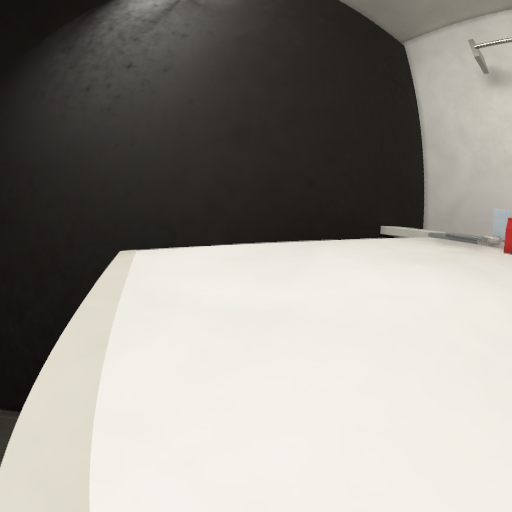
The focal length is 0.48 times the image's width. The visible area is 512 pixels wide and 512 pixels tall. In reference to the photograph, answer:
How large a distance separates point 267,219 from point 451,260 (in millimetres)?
726

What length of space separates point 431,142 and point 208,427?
2112 millimetres

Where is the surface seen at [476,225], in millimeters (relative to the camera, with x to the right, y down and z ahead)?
(1496, -207, 1165)

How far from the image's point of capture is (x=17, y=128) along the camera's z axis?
50.7 cm

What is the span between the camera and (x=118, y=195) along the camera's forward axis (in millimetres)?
750

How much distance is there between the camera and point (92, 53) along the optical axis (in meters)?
0.567

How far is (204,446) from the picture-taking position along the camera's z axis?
6.7 centimetres

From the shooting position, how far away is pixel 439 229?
4.758ft

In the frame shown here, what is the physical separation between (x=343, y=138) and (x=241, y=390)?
4.287 ft

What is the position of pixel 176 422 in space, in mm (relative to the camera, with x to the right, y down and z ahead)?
(-31, 66, 77)

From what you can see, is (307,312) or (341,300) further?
(341,300)

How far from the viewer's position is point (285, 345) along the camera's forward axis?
0.464ft

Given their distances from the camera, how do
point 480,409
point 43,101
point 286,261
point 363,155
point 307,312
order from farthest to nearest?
1. point 363,155
2. point 43,101
3. point 286,261
4. point 307,312
5. point 480,409

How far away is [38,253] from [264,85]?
1148 millimetres

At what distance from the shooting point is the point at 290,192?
40.75 inches

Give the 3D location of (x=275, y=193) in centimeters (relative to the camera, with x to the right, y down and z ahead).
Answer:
(8.3, -26.4, 100.6)

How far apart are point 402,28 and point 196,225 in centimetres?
227.8

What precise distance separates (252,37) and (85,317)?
1271mm

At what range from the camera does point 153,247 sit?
83.5cm

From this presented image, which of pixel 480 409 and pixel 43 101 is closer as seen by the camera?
pixel 480 409

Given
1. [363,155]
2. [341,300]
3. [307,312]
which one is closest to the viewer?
[307,312]

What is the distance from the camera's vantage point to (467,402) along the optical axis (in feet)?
0.223

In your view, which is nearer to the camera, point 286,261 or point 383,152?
point 286,261
